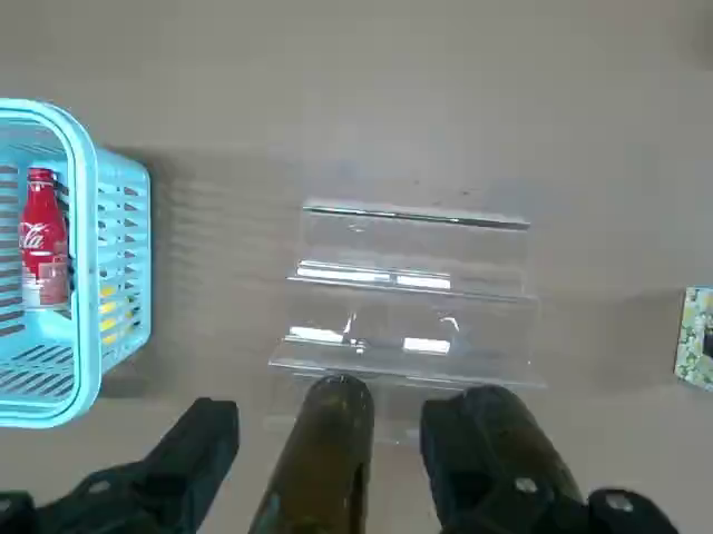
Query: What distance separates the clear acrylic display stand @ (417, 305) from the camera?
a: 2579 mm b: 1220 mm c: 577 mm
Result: c
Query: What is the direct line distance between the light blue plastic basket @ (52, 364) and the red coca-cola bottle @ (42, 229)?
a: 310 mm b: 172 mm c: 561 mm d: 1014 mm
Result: b
